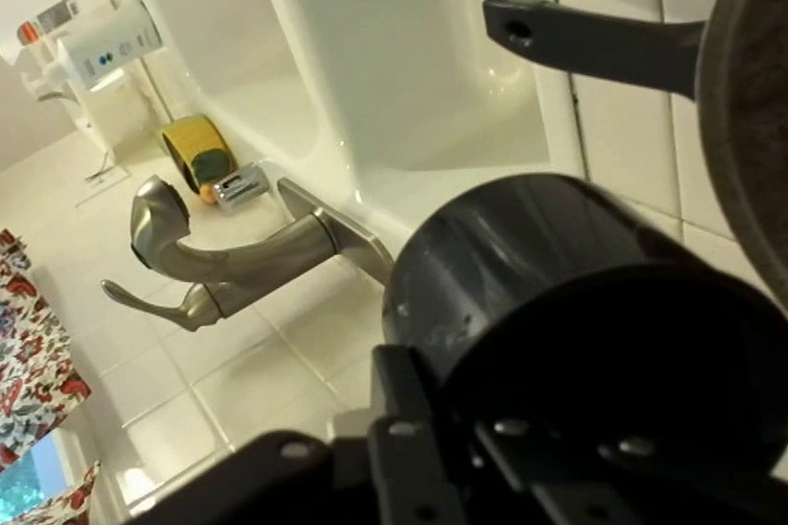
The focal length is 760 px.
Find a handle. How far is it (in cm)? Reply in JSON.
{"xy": [623, 50], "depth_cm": 24.7}
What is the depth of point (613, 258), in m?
0.14
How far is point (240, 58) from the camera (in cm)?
109.2
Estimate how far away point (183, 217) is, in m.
0.59
